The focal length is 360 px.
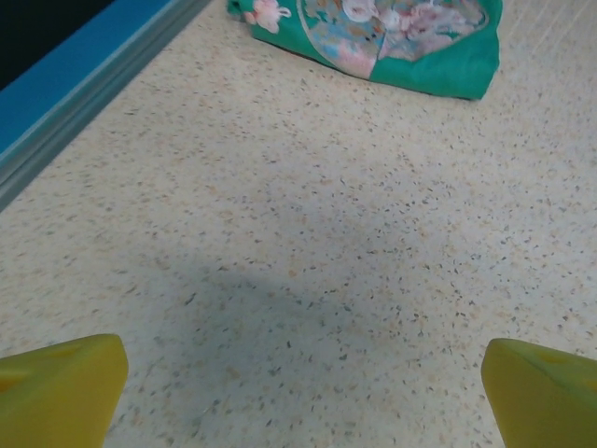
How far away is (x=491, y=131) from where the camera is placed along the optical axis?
0.902 ft

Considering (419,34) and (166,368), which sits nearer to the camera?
(166,368)

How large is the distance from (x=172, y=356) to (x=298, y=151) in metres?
0.151

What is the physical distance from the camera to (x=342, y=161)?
251mm

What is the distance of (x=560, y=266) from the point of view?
218mm

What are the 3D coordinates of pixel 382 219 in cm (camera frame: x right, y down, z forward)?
(5.3, -0.2, 22.9)

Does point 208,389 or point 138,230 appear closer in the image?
point 208,389

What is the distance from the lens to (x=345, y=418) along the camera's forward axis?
170mm

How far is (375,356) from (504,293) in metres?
0.086

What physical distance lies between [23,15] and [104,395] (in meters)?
0.323

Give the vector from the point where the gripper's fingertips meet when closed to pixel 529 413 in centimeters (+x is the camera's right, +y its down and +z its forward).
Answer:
(4.8, 0.6, -1.7)

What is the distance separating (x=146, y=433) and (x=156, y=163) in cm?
15.9

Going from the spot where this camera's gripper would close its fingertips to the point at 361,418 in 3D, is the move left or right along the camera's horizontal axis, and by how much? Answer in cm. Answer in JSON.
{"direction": "right", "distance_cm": 2.9}

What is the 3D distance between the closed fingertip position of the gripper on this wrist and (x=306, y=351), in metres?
0.098

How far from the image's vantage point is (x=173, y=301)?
195mm

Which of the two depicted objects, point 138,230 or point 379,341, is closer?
point 379,341

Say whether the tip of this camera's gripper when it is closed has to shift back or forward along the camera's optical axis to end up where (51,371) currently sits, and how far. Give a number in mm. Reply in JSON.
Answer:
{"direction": "back", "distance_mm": 22}

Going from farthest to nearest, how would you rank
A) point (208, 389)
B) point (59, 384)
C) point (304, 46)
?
point (304, 46) → point (208, 389) → point (59, 384)

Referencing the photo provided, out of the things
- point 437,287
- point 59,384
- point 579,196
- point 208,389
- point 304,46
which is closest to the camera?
point 59,384

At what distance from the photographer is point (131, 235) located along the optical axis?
0.701 ft

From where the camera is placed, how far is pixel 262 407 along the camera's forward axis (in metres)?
0.171

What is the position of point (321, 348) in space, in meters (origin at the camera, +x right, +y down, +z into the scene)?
(0.012, 0.064, 0.187)

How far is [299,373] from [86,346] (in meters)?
0.119

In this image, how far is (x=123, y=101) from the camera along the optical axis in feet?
0.885

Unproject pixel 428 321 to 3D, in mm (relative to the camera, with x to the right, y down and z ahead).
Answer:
(71, 53, 197)

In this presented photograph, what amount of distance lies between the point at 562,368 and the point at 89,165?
26.2cm

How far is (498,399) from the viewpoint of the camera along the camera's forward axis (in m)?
0.087
